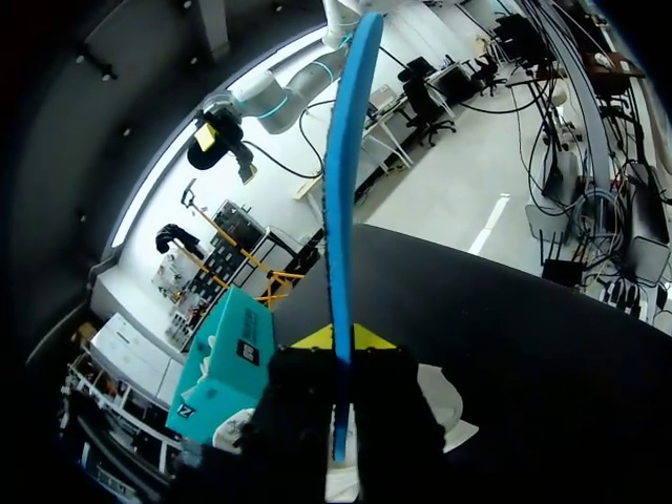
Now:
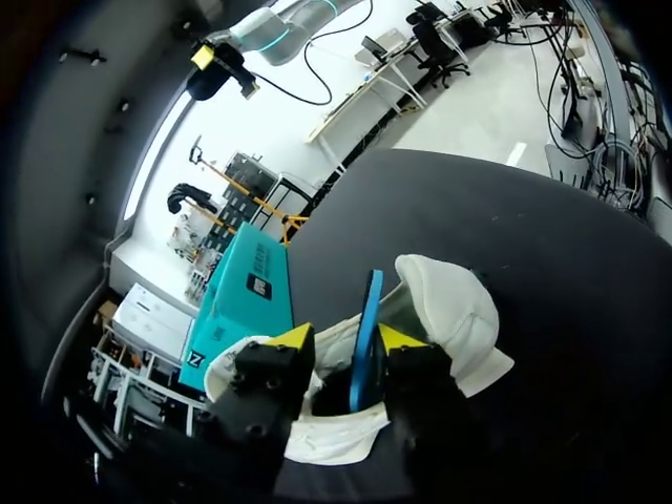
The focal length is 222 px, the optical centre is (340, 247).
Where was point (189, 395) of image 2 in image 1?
[164, 433]
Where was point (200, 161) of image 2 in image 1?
[191, 205]
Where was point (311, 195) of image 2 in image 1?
[296, 251]
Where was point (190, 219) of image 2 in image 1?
[176, 261]
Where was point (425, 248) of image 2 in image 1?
[399, 334]
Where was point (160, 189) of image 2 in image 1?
[150, 224]
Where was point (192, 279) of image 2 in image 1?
[174, 320]
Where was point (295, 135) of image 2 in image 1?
[284, 191]
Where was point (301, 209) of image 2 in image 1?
[286, 264]
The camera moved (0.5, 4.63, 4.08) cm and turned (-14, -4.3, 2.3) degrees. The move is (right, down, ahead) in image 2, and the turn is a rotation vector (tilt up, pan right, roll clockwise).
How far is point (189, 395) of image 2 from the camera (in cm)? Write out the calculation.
Match in image 1: (164, 433)
Lens distortion: too large to triangulate
Depth ≈ 165.9 cm
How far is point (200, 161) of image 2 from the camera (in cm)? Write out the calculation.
Match in image 1: (191, 205)
Lens distortion: too large to triangulate
Depth ≈ 188.8 cm
